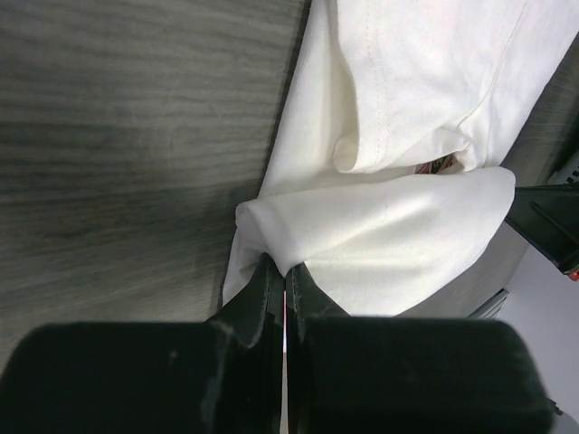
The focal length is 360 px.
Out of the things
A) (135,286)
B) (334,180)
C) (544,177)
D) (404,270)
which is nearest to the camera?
(135,286)

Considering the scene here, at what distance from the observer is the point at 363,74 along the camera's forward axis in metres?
0.139

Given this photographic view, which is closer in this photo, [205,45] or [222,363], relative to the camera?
[222,363]

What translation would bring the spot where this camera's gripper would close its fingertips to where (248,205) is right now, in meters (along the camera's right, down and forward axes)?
(-0.012, -0.023, -0.017)

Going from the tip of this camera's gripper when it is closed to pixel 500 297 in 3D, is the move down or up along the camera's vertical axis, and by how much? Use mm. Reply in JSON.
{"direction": "down", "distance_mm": 142}

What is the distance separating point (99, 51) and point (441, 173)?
0.640 ft

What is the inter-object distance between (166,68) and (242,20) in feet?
0.090

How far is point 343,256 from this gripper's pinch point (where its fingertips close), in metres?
0.029

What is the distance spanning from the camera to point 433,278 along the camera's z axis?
0.214 metres

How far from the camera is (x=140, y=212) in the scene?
0.111m

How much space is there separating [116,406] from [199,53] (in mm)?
96

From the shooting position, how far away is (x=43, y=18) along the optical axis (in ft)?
0.248

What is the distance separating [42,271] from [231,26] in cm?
8.9

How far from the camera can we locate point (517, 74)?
0.786 ft

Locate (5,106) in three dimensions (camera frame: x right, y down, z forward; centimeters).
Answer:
(-6.3, -2.5, 7.8)

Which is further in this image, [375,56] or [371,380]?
[375,56]

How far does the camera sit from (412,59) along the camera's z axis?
15.5cm

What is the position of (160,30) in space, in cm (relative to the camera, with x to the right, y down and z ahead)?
(-3.4, -4.9, 9.2)

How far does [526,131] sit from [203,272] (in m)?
0.349

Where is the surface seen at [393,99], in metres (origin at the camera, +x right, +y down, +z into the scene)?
(0.045, -0.052, 0.154)

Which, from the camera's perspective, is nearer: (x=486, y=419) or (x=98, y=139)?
(x=486, y=419)

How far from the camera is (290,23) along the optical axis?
0.383 feet

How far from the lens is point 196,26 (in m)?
0.097

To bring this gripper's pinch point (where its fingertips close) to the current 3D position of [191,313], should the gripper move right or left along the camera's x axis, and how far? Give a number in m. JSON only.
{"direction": "left", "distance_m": 0.037}

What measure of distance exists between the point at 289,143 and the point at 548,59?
0.237 meters

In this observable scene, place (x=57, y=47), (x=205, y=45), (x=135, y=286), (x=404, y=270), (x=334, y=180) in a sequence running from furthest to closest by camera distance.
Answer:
(x=404, y=270), (x=334, y=180), (x=135, y=286), (x=205, y=45), (x=57, y=47)

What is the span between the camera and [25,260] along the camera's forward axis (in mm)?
94
